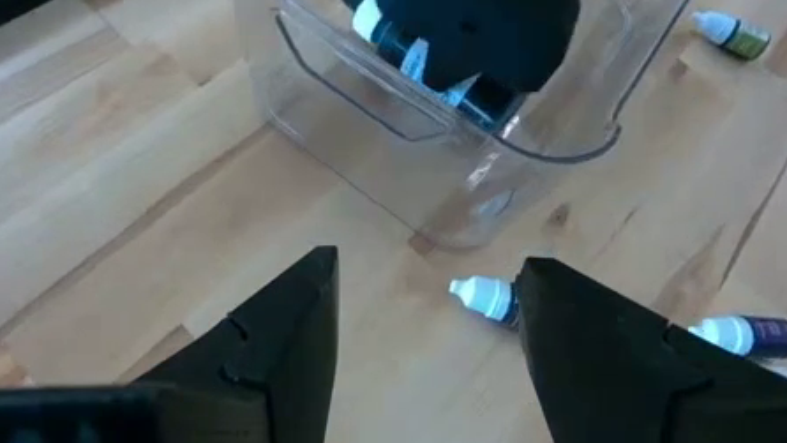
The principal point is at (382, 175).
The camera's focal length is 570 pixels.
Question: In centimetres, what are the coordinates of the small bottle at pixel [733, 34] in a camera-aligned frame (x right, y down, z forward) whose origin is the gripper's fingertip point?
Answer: (21.4, -10.9, 25.3)

